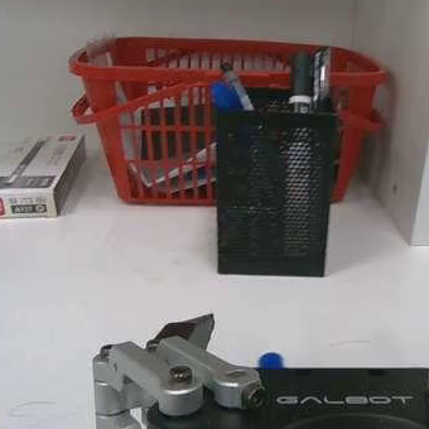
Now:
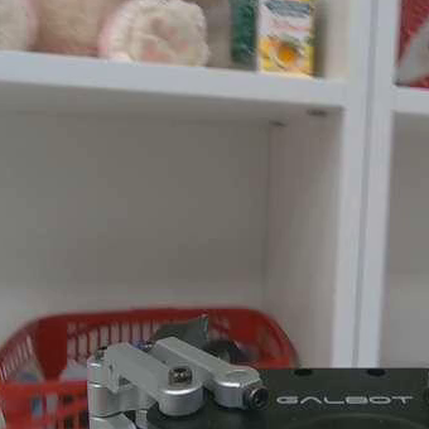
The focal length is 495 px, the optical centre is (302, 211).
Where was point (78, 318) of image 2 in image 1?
[159, 44]
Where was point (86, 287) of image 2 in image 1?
[163, 9]
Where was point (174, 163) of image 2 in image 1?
out of view
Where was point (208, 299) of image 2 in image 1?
[293, 35]
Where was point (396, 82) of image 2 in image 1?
out of view
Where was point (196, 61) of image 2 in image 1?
out of view
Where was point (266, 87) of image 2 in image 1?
out of view
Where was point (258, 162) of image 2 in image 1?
out of view
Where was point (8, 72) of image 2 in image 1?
out of view
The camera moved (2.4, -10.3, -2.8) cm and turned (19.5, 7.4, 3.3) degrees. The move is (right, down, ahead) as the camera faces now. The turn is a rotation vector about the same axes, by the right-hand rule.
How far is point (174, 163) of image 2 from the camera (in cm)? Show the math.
Match in image 1: out of view, so can't triangulate
Depth by eye ≈ 55.0 cm
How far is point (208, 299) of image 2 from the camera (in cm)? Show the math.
Match in image 1: (293, 35)
Lens distortion: small
With the camera's turn undone = (293, 35) rotated by (-19.5, -7.4, -3.3) degrees = (225, 212)
Disparity in y = 212 - 299 = -87 px
Pixels from centre = 212 - 211 = 1 px
Depth = (focal length × move down - pixels from centre × move ahead) / disparity = (495 × (-10.3) - 1 × (-2.8)) / (-87) = (-5098.5 - (-2.8)) / (-87) = -5095.7 / (-87) = 58.6 cm
